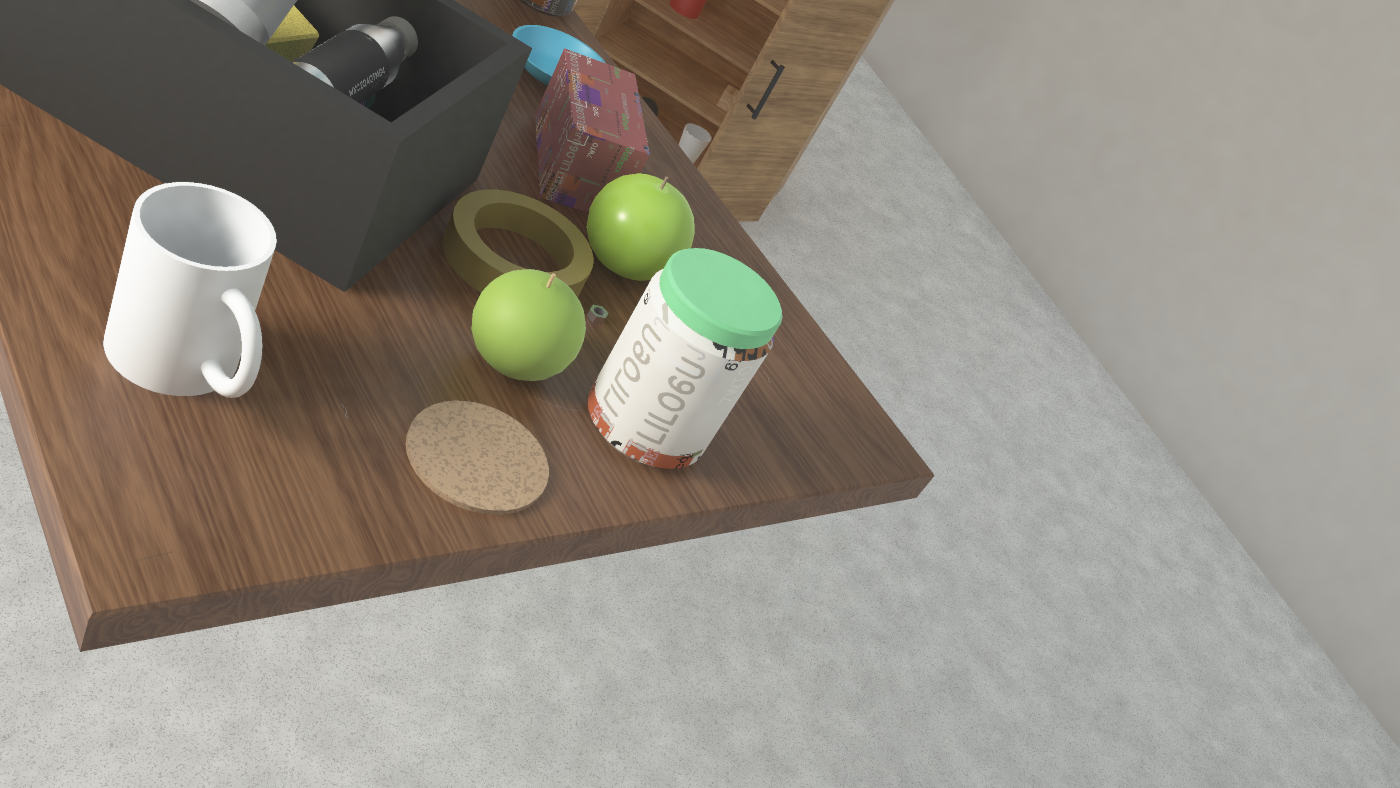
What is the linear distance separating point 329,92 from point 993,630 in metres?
1.796

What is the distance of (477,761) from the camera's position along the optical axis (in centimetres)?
162.0

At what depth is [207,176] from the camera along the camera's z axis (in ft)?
2.656

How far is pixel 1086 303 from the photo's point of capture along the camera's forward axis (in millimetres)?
3305

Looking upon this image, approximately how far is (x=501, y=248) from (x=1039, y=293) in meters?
2.680

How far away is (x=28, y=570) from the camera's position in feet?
5.028

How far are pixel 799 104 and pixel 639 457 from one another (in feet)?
6.677

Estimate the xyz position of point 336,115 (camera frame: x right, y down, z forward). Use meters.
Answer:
(-0.216, -0.165, 0.759)

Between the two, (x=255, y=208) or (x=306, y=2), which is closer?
(x=255, y=208)

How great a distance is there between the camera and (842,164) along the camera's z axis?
3.426m

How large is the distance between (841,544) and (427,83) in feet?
4.856

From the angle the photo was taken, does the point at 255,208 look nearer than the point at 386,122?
Yes

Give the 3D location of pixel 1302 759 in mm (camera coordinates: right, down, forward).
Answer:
(1141, 692, 2420)

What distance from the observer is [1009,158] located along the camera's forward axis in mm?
3551

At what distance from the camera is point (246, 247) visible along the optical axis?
710 millimetres

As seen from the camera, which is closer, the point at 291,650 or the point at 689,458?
the point at 689,458

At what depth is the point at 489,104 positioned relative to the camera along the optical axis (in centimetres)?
89.7
